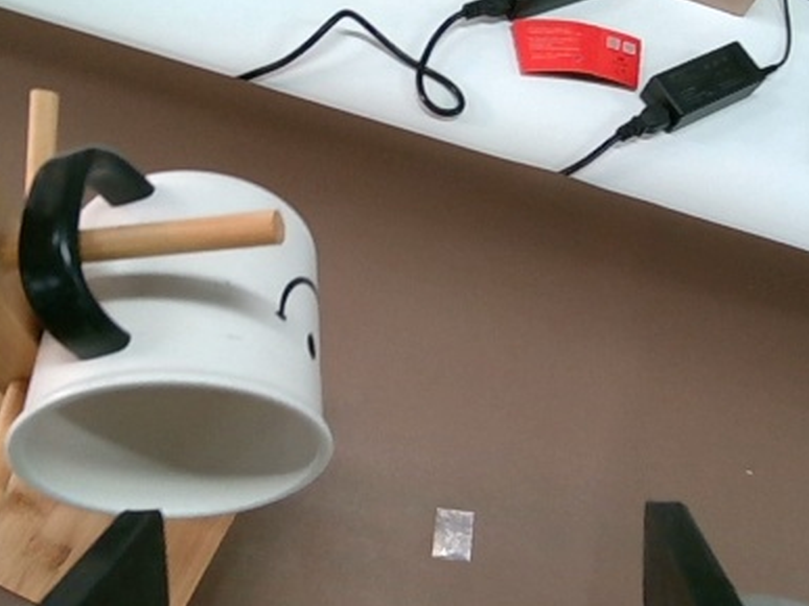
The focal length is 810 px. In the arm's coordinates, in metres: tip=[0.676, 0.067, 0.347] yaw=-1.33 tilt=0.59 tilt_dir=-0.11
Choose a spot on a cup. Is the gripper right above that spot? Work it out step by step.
Cup: at (185, 379)
Going straight down, the gripper lands at: (314, 591)
Error right in the picture ≈ -0.054 m
Error up in the picture ≈ 0.042 m
Picture right, in the arm's axes = (cos(yaw), sin(yaw)) = (cos(-1.33), sin(-1.33)) = (0.238, -0.971)
Picture up, in the arm's axes = (-sin(yaw), cos(yaw)) = (0.971, 0.238)
Move = error right · picture right + error up · picture up = -0.054 · (0.238, -0.971) + 0.042 · (0.971, 0.238) = (0.028, 0.062) m
New position = tip + move = (0.676, 0.067) + (0.028, 0.062) = (0.704, 0.129) m
Length of the move = √(0.028² + 0.062²) = 0.068 m
Lined up (within 0.02 m)? 0.068 ≥ 0.02, so no
